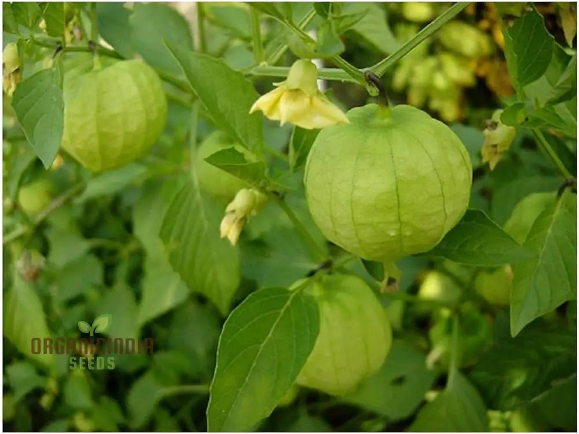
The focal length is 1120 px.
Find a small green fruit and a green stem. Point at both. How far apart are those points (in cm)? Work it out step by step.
Small green fruit: at (387, 182), depth ≈ 28.0 cm
Green stem: at (454, 352), depth ≈ 41.3 cm
Gap across the image ≈ 6.8 cm
Depth gap = 41.3 - 28.0 = 13.3 cm
Straight-line distance = sqrt(gap across the image^2 + depth gap^2) = sqrt(6.8^2 + 13.3^2) = 14.9 cm
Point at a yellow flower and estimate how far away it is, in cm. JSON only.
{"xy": [299, 101], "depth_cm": 28.0}
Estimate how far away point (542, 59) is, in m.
0.324
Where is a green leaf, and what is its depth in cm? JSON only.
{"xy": [546, 265], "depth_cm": 32.8}
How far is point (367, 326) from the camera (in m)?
0.336
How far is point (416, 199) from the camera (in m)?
0.282
